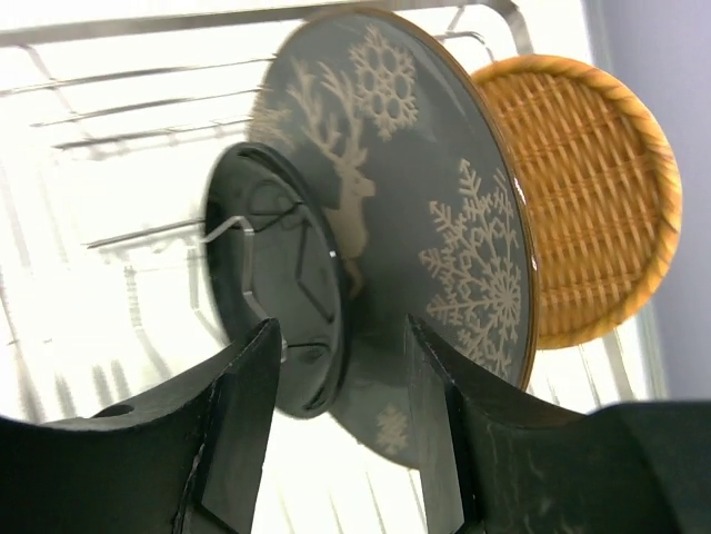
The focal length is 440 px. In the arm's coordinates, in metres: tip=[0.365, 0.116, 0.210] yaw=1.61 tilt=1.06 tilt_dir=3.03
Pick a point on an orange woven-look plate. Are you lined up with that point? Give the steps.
Orange woven-look plate: pixel (593, 156)
Spot straight below the gripper: (287, 336)
Offset right in the image ~ 0.149 m
Offset up in the image ~ 0.093 m
Image right, in the arm's axes = (cos(yaw), sin(yaw)) = (cos(1.61), sin(1.61)) = (-0.039, 0.999)
Image up, in the arm's axes = (-sin(yaw), cos(yaw)) = (-0.999, -0.039)
Move = offset right * image right + offset up * image up = 0.149 * (-0.039, 0.999) + 0.093 * (-0.999, -0.039) = (-0.099, 0.145) m
Target = tip + move = (0.365, 0.116) + (-0.099, 0.145) = (0.266, 0.261) m
Length of the move = sqrt((-0.099)**2 + 0.145**2) = 0.176 m
Lined up (within 0.02 m)? 0.176 >= 0.02, so no
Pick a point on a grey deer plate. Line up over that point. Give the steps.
Grey deer plate: pixel (367, 105)
Spot straight below the gripper: (287, 336)
Offset right in the image ~ 0.016 m
Offset up in the image ~ 0.094 m
Image right, in the arm's axes = (cos(yaw), sin(yaw)) = (cos(1.61), sin(1.61)) = (-0.039, 0.999)
Image up, in the arm's axes = (-sin(yaw), cos(yaw)) = (-0.999, -0.039)
Move = offset right * image right + offset up * image up = 0.016 * (-0.039, 0.999) + 0.094 * (-0.999, -0.039) = (-0.095, 0.012) m
Target = tip + move = (0.365, 0.116) + (-0.095, 0.012) = (0.270, 0.128) m
Length of the move = sqrt((-0.095)**2 + 0.012**2) = 0.096 m
Lined up before the move (within 0.02 m)? 0.096 >= 0.02, so no
